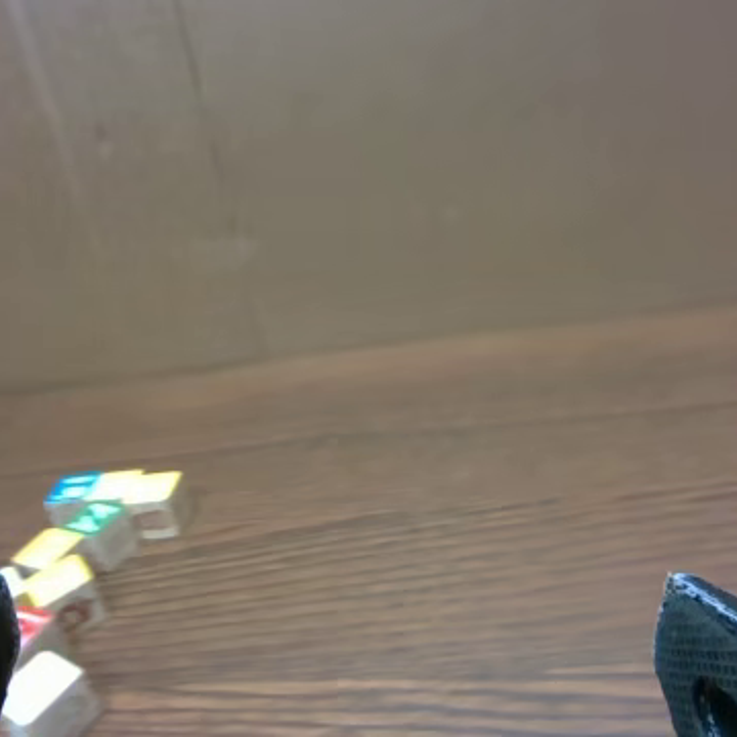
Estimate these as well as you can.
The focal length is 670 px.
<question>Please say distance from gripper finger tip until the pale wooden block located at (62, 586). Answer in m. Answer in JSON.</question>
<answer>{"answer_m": 0.314}</answer>
